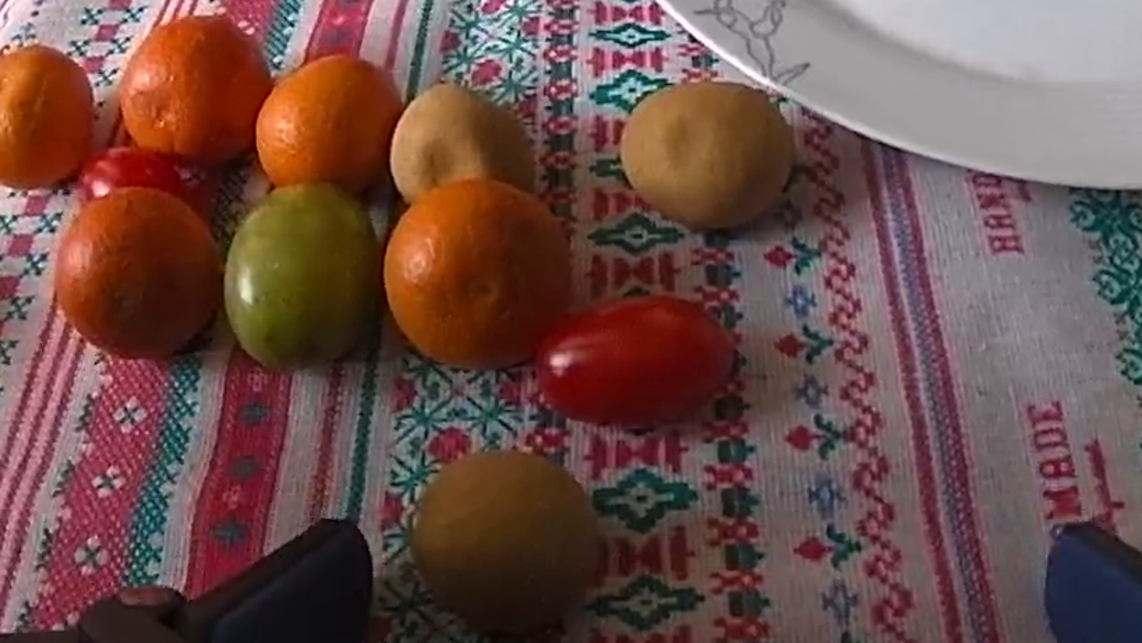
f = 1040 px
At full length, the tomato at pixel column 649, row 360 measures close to 3.1 cm.
